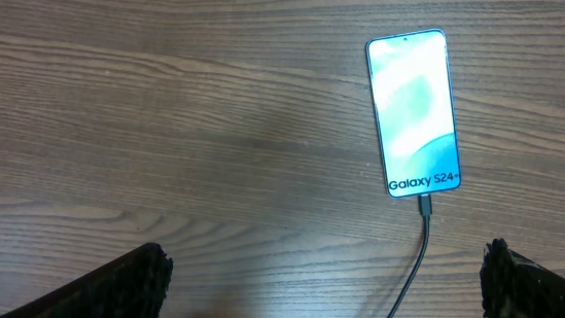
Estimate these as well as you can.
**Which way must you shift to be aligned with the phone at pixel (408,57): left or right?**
For the phone at pixel (408,57), it's right.

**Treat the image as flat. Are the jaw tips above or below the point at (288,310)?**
The jaw tips appear above the point at (288,310) in the image.

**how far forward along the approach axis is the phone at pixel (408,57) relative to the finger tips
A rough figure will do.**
25 centimeters from the fingertips.

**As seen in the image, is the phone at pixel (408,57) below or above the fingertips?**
The phone at pixel (408,57) appears above the fingertips in the image.

